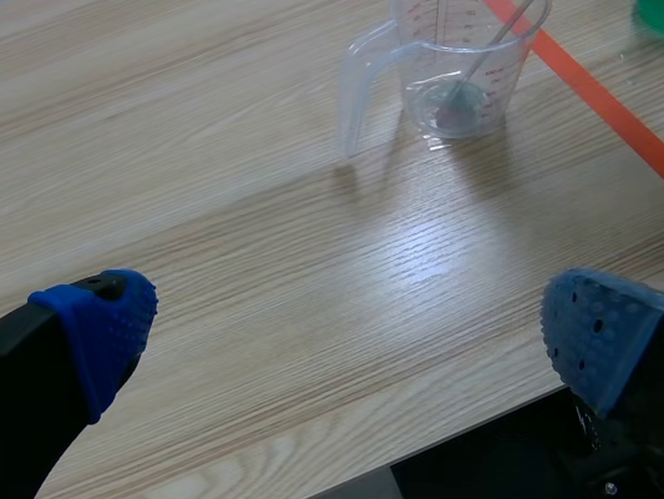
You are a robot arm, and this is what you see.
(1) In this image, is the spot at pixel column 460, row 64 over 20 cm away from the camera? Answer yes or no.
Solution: Yes
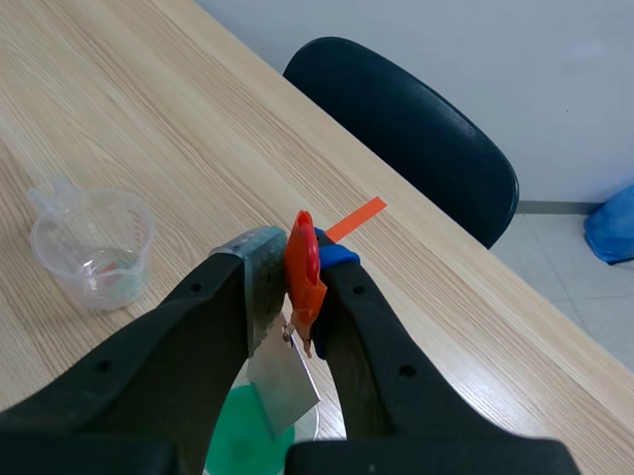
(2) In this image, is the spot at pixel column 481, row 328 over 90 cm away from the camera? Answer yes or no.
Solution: No
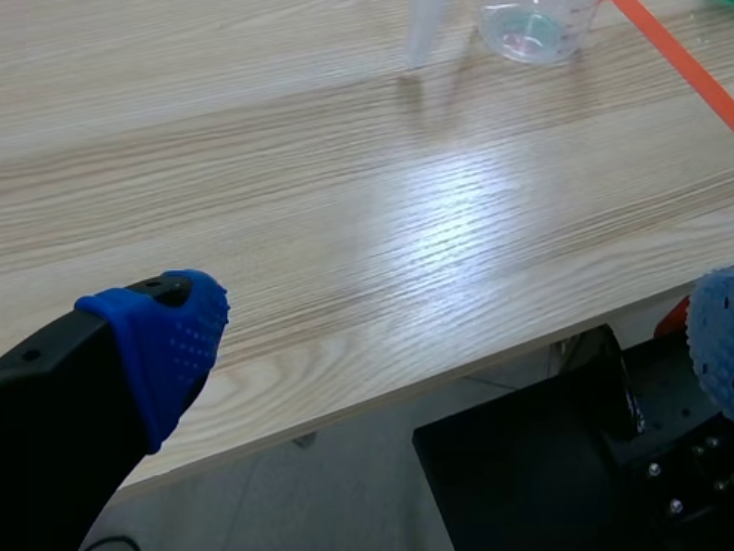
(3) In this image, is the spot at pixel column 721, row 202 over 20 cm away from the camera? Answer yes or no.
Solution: Yes
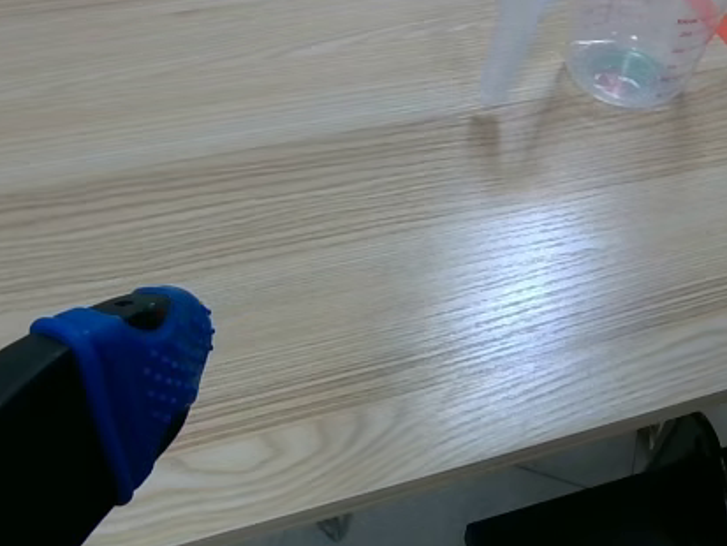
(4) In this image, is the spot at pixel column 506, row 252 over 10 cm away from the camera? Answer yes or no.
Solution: Yes
